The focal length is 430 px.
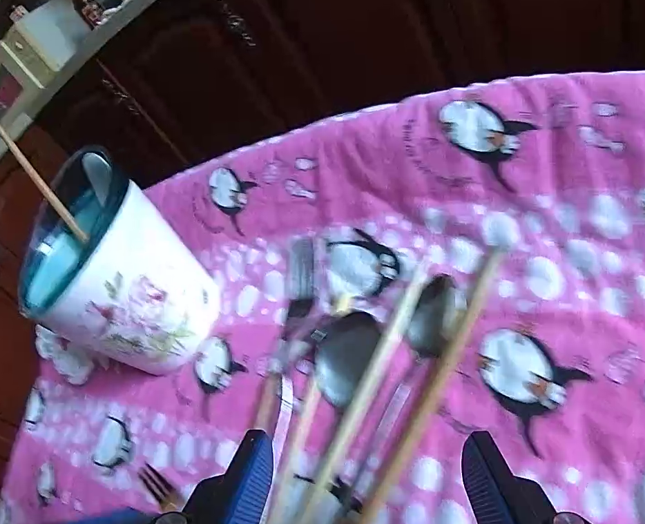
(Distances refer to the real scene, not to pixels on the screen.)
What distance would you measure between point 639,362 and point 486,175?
128mm

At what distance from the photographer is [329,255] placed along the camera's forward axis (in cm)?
27.2

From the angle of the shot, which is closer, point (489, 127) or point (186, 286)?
point (489, 127)

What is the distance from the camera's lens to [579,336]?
0.165 m

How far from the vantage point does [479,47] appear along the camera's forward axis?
2.419 feet

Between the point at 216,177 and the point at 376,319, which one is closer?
the point at 376,319

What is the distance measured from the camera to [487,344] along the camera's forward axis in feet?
0.615

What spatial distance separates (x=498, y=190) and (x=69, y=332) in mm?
272

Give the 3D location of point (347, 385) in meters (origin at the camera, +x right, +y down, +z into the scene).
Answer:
(0.013, 0.063, 0.211)

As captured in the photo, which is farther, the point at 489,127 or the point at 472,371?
the point at 489,127

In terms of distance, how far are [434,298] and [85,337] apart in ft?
0.717

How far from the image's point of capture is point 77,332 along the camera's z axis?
23.9 cm

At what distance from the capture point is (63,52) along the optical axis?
1175mm

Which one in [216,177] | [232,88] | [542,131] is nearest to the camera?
[542,131]

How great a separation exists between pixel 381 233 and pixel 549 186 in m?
0.102

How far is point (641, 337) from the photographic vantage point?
0.488ft

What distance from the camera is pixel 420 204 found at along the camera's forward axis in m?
0.243

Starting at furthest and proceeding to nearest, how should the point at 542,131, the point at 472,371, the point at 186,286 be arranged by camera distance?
the point at 186,286, the point at 542,131, the point at 472,371

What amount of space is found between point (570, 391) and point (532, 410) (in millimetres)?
19

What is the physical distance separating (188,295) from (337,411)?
0.139 m

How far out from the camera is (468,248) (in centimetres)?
22.3

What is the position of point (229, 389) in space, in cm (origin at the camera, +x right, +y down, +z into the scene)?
(-5.9, 7.7, 25.1)

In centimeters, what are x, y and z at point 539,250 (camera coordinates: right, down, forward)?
(11.1, -0.9, 20.0)
